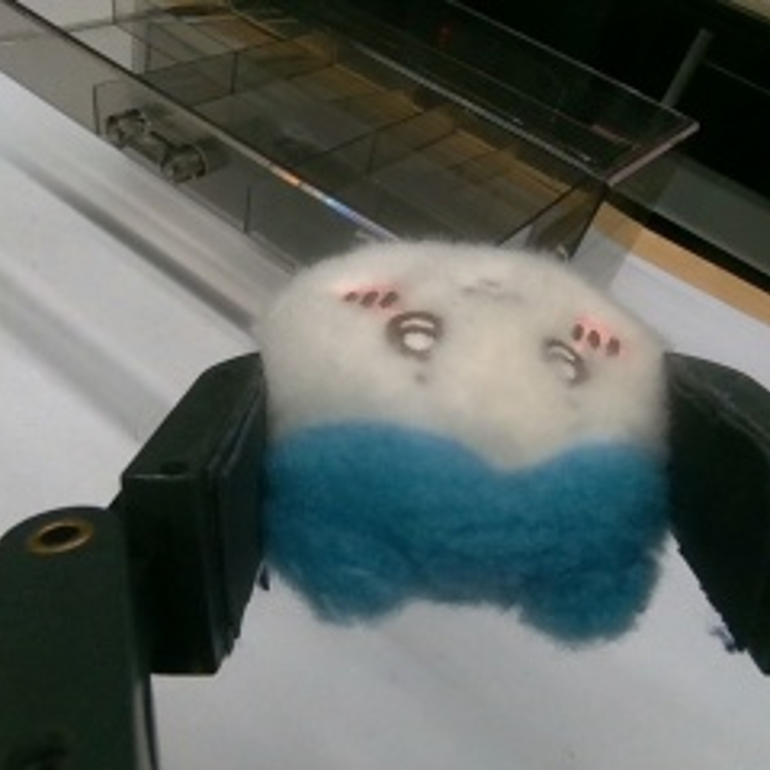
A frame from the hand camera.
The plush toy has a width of 4.8cm.
